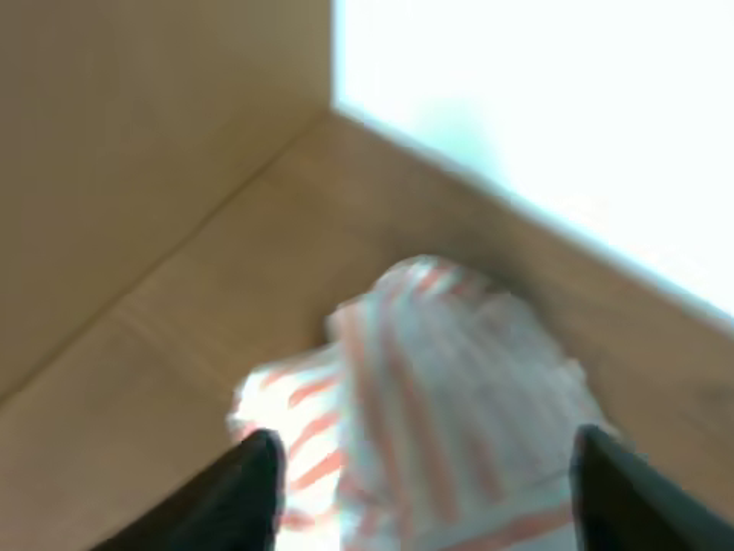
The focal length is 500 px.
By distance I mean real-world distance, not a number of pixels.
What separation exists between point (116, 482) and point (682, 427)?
48.1cm

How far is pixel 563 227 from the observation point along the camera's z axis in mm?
532

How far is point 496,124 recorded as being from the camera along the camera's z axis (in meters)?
0.519

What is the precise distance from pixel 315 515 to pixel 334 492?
2.1 centimetres

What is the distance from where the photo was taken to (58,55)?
32.5cm

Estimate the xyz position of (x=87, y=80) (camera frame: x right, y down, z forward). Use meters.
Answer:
(-0.185, -0.130, 0.348)

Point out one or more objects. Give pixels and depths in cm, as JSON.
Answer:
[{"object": "shirt", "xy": [428, 368], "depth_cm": 39.1}]

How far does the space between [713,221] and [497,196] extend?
215mm

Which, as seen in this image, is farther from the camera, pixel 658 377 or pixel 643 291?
pixel 643 291

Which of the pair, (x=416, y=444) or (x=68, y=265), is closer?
(x=416, y=444)

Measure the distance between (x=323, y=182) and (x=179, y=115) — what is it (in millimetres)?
167

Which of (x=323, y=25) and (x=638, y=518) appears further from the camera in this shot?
(x=323, y=25)

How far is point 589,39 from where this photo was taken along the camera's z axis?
395 mm

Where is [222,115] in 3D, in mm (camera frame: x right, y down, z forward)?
(-130, -145, 465)

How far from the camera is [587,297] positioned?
48.9 centimetres

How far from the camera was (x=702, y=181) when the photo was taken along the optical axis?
16.48 inches

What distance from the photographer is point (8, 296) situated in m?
0.385

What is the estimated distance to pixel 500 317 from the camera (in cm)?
42.4
